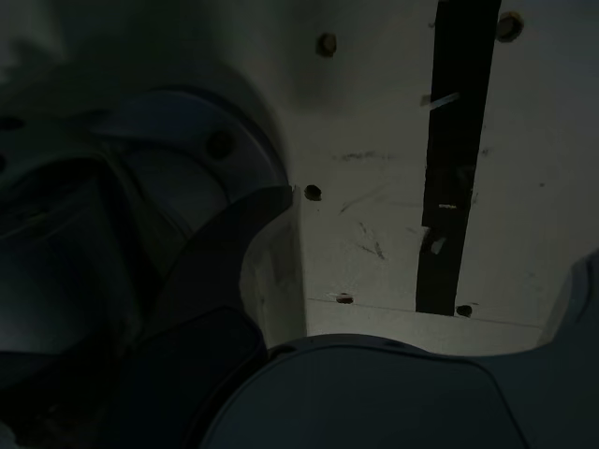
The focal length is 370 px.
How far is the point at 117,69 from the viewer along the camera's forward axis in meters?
0.178

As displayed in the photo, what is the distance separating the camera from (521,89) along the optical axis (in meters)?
0.137

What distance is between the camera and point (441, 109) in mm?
148

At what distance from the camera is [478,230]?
0.173 metres

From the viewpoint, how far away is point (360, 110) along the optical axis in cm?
15.7

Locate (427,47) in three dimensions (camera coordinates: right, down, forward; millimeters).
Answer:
(50, -68, 138)

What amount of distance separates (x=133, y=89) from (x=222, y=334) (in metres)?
0.158

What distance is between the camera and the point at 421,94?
5.80 inches

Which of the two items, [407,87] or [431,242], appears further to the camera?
[431,242]

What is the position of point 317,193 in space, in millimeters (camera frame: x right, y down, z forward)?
(11, -16, 185)

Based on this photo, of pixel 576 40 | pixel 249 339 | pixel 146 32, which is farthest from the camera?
pixel 146 32

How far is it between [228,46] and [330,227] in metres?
0.099

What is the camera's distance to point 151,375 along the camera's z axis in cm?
6.4

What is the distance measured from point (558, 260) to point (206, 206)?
166 mm

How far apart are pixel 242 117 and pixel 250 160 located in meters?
0.020

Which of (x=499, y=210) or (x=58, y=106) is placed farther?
(x=58, y=106)

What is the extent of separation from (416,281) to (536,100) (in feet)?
0.336

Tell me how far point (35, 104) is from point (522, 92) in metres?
0.243

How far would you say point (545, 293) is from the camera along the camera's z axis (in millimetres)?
181

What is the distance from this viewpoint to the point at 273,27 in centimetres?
14.9

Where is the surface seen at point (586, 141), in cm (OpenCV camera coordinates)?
(11.2, -3.2, 14.0)

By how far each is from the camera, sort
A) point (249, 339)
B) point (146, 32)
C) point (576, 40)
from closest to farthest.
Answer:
1. point (249, 339)
2. point (576, 40)
3. point (146, 32)

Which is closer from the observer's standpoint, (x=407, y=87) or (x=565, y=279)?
(x=407, y=87)
